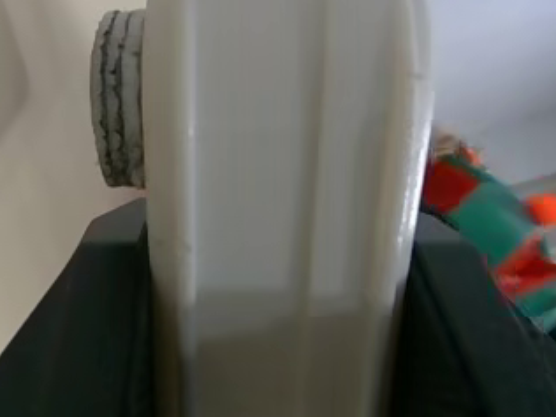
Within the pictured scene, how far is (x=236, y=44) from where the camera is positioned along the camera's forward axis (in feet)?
0.21

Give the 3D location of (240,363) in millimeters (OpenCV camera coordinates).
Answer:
(-4, 16, 71)

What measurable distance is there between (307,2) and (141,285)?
3.2cm

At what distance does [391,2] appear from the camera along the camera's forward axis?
2.60 inches

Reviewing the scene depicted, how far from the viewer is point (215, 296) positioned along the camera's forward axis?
0.07 m

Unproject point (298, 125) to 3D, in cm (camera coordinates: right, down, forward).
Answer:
(0.2, -0.8, 6.6)

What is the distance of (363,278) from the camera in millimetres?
69

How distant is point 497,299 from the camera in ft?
0.23

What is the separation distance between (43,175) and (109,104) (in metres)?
0.18

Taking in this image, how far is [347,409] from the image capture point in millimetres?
74

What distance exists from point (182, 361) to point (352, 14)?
3.8 centimetres

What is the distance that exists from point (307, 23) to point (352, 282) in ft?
0.08

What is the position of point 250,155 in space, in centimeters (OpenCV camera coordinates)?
(-0.3, -0.5, 6.6)

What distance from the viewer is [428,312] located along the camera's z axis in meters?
0.07

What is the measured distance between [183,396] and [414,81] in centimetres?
4.0

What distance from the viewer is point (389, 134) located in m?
0.07

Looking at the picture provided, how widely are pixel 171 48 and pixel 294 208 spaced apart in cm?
1.9

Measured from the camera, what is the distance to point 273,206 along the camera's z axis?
6.7cm
